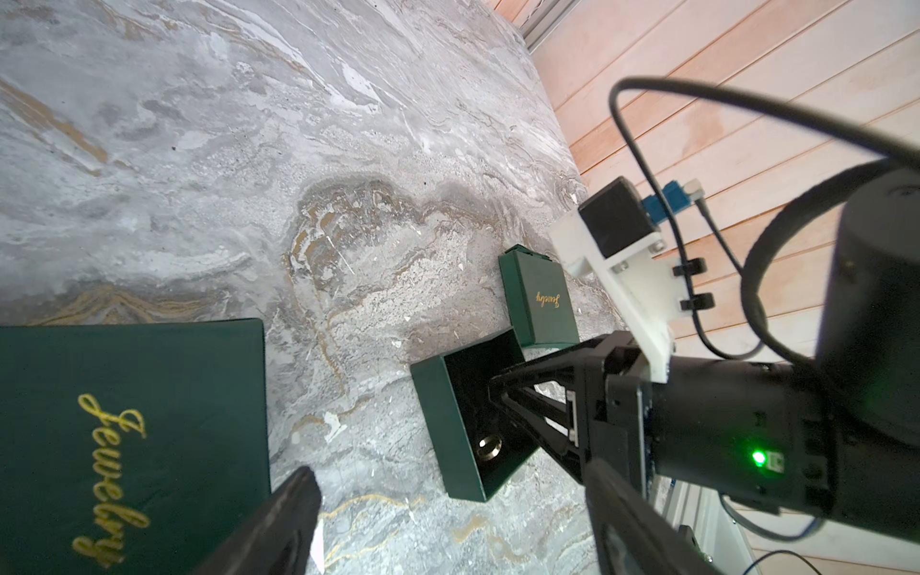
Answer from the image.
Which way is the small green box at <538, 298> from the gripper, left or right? Hmm, right.
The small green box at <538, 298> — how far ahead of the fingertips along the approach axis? Around 20.3 centimetres forward.
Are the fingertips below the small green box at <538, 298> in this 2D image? Yes.
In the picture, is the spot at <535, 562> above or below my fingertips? In the picture, the spot at <535, 562> is below the fingertips.
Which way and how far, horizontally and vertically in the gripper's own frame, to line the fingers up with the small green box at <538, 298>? It's 8.0 centimetres right and 5.1 centimetres down.
